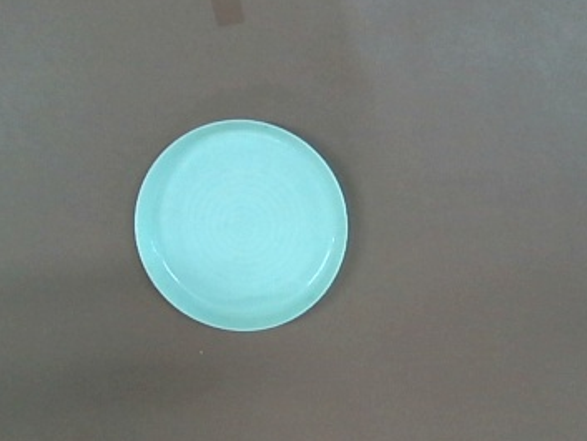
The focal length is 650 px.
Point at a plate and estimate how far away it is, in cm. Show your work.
Position in the image: (241, 207)
Endpoints: (135, 225), (346, 225)
Size in the image = 346 - 135 = 211 px
Actual size ≈ 18.4 cm
Distance = focal length × actual size / size in the image = 650 × 18.4 / 211 = 56.7 cm
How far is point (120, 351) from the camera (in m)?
0.592
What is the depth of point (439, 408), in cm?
60.0
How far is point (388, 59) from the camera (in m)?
0.540
